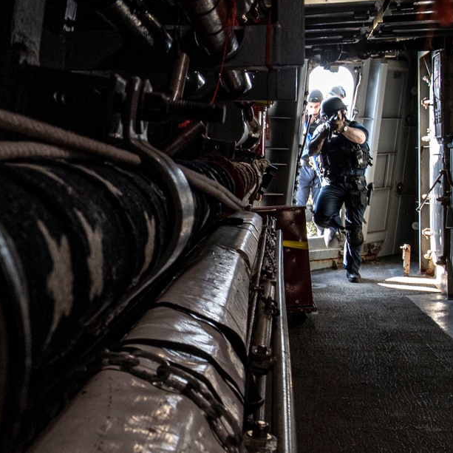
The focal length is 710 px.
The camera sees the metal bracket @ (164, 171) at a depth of 1.24 m.
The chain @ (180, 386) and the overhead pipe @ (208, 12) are 1.21 m apart.
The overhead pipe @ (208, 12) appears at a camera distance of 1.98 m.
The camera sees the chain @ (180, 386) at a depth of 1.07 m.
